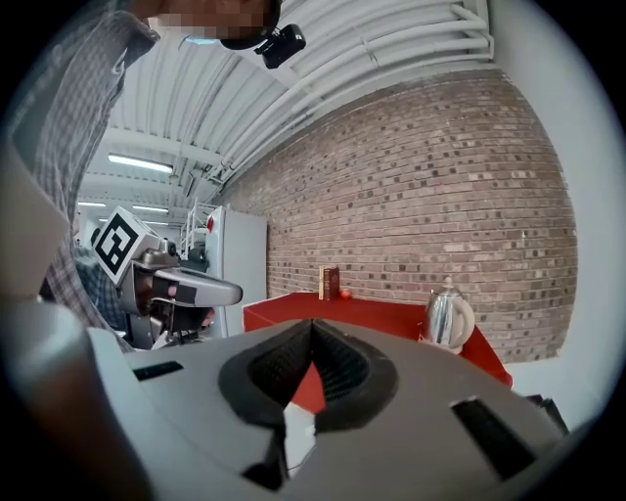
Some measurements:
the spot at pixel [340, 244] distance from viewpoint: 111.4 centimeters
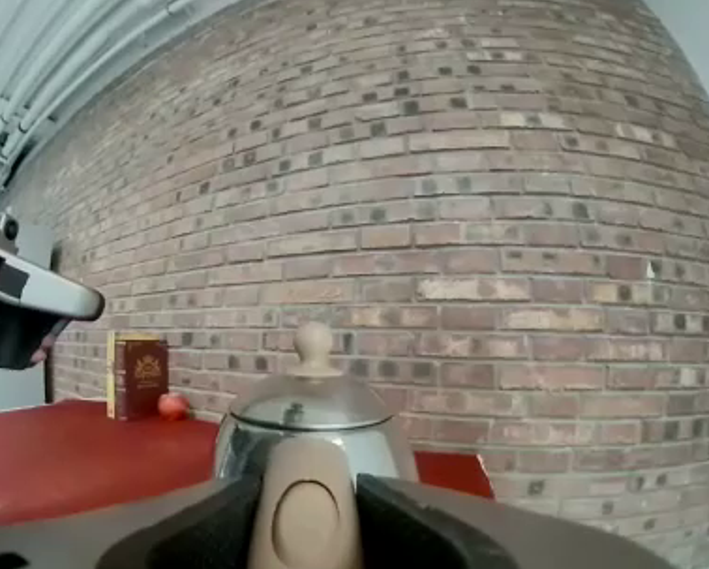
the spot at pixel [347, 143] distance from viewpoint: 70.5 centimeters
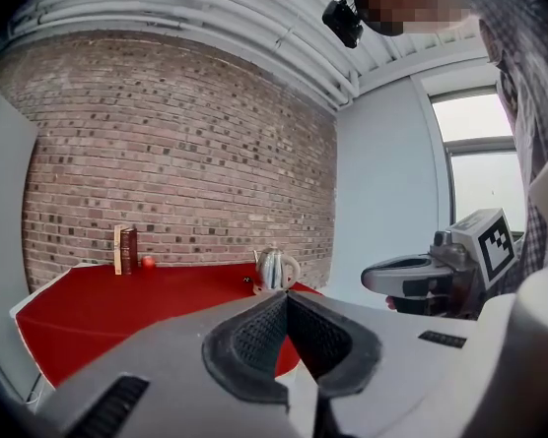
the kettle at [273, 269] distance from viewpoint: 61.5 centimeters
